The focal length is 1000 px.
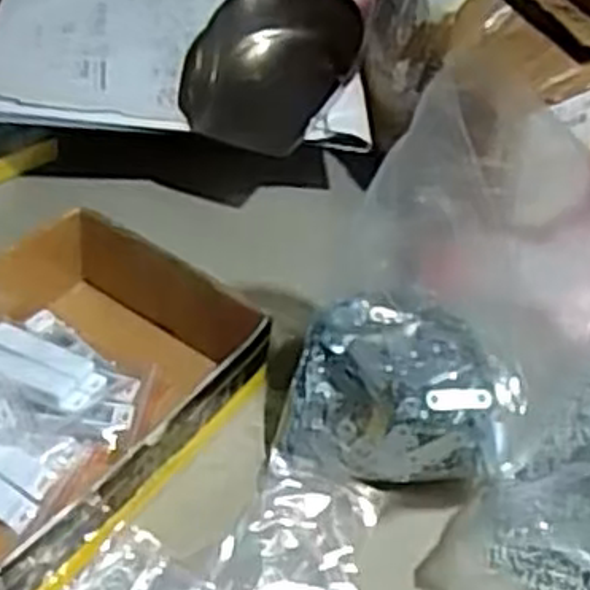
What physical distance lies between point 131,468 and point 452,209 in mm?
254

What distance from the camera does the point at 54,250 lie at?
735mm

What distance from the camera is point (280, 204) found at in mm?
835

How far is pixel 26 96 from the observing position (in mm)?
765

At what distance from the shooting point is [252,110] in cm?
85.6

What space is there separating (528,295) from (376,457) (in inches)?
9.13

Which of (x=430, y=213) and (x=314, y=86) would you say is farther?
(x=314, y=86)

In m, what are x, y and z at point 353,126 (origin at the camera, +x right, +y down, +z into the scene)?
(0.046, -0.134, 0.798)

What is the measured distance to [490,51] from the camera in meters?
0.736

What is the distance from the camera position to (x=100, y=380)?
0.646 m

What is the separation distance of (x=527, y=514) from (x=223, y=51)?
0.459 m

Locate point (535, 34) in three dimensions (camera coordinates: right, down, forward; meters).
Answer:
(0.174, -0.189, 0.734)

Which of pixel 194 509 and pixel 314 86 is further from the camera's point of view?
pixel 314 86

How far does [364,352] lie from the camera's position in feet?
2.133

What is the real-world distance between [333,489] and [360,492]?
0.71 inches

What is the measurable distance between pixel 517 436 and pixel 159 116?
0.364 metres

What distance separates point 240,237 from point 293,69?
0.156m

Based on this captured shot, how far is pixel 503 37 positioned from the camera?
74.6 cm

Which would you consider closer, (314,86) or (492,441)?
(492,441)

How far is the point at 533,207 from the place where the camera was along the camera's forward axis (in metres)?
0.807

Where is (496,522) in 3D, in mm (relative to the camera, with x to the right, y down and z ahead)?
(126, 142, 626)
